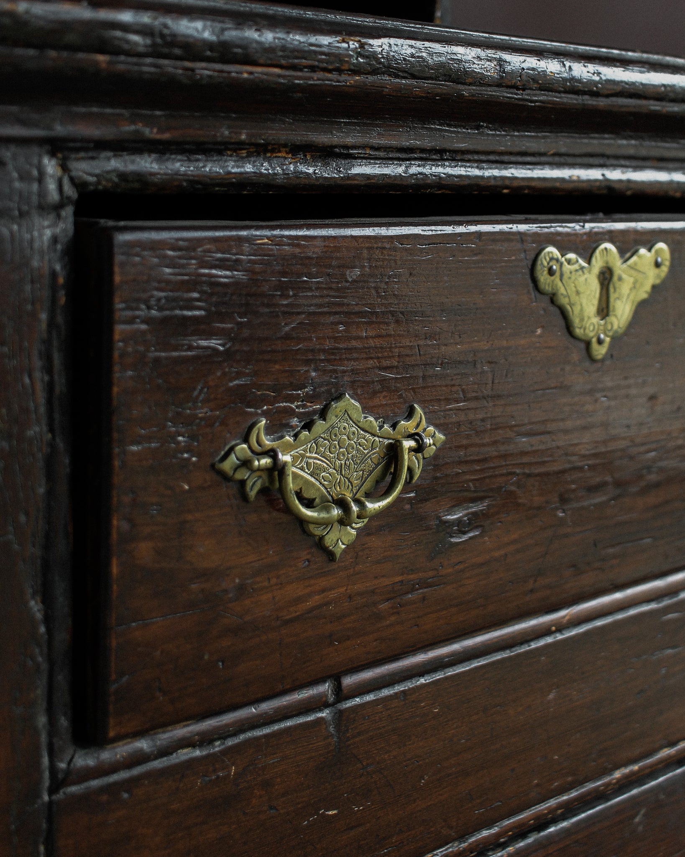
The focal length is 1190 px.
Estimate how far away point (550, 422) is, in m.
0.51
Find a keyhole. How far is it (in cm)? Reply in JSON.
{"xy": [604, 291], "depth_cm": 50.7}
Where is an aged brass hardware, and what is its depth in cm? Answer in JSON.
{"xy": [332, 467], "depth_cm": 44.2}
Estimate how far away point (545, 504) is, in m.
0.51
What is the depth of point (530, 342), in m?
0.49
